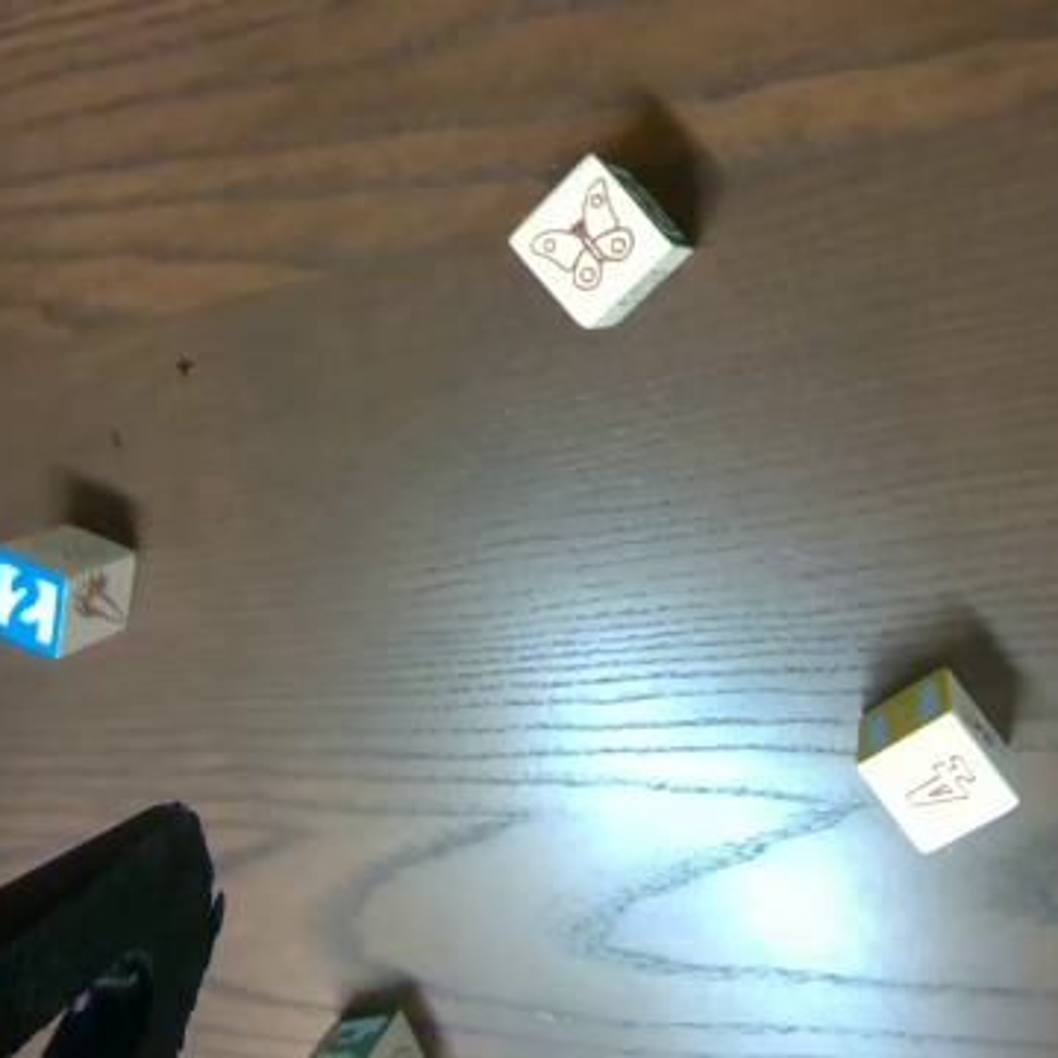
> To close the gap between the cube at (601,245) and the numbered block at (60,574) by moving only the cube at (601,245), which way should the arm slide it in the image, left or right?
Left
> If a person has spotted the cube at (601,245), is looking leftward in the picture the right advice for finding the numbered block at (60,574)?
Yes
